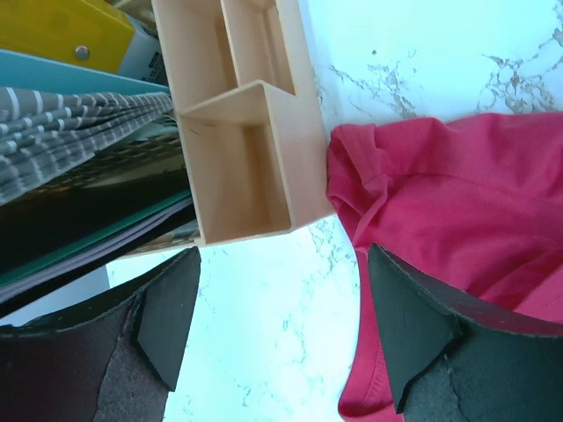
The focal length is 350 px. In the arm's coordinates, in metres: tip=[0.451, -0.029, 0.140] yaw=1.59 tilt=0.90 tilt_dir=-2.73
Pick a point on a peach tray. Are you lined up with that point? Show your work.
Peach tray: at (246, 166)
Where the gripper would land, going straight down: (353, 227)
Gap right in the picture: about -0.079 m
Gap up in the picture: about 0.047 m
Picture right, in the arm's axes = (cos(yaw), sin(yaw)) = (cos(1.59), sin(1.59)) = (-0.019, 1.000)
Picture up, in the arm's axes = (-sin(yaw), cos(yaw)) = (-1.000, -0.019)
Move = gap right * picture right + gap up * picture up = -0.079 * (-0.019, 1.000) + 0.047 * (-1.000, -0.019) = (-0.045, -0.080) m
New position = tip + move = (0.451, -0.029) + (-0.045, -0.080) = (0.406, -0.109) m
Length of the move = sqrt((-0.045)^2 + (-0.080)^2) = 0.092 m
Lined up (within 0.02 m)? 0.092 >= 0.02, so no
